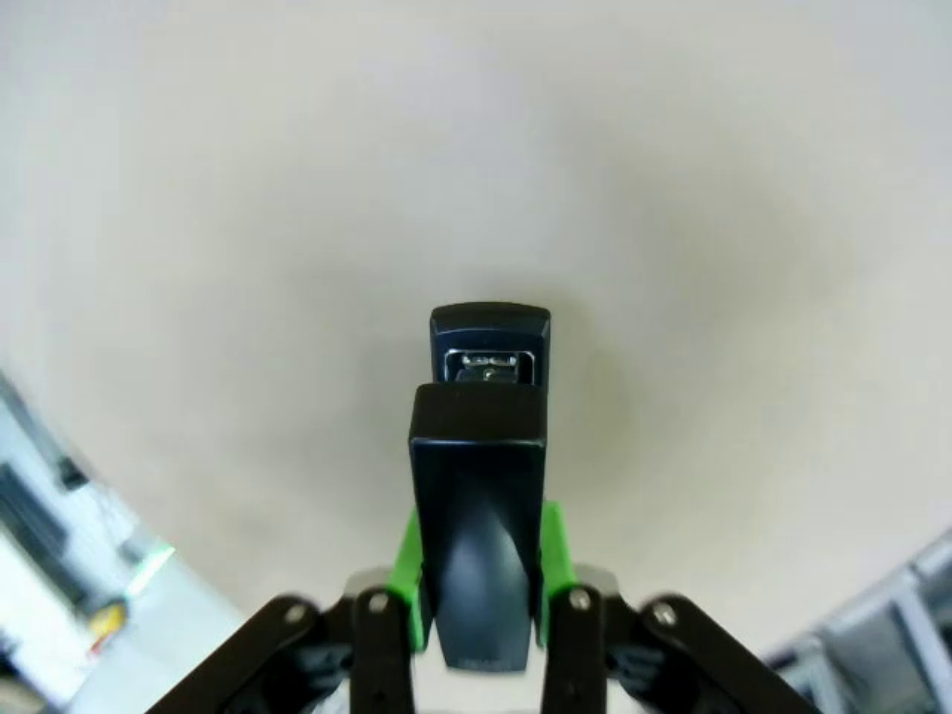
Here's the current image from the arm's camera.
**Question:** Please work out how wide the stapler is. [mm] Leave out the unit.
**Answer:** 26

**Question:** What's the depth to the stapler, in mm? Leave out the unit.
**Answer:** 105

